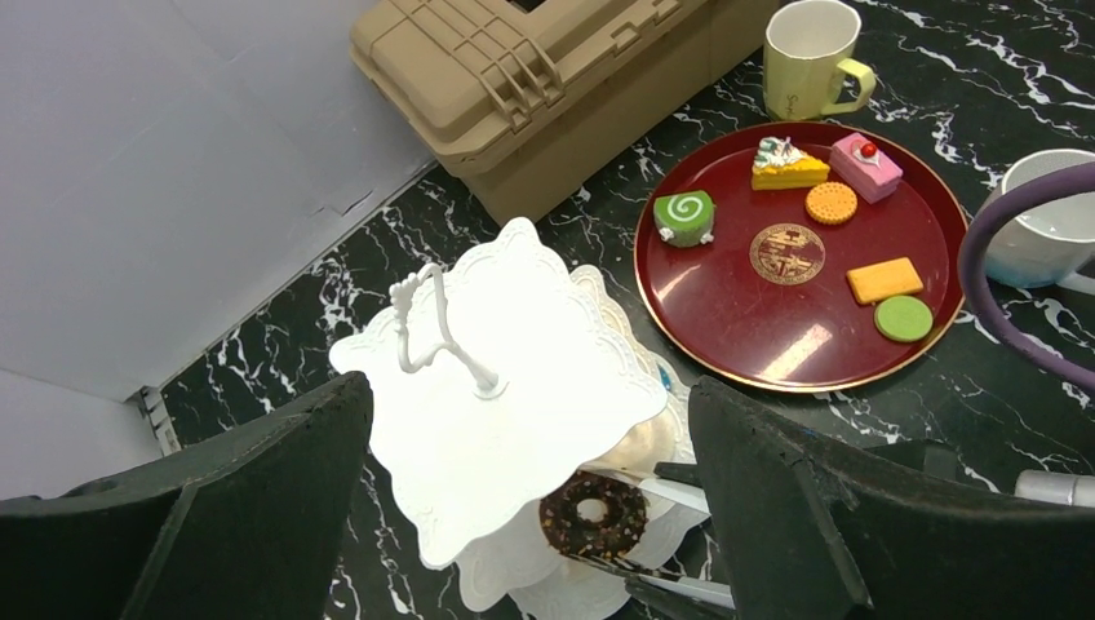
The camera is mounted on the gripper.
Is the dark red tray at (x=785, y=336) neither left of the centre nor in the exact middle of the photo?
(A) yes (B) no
A
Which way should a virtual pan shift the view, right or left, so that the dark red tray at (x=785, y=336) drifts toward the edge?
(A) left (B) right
A
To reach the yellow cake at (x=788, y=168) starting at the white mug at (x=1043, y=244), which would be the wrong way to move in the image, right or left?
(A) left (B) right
B
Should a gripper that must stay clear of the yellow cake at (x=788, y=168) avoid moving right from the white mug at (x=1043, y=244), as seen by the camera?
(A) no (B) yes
A
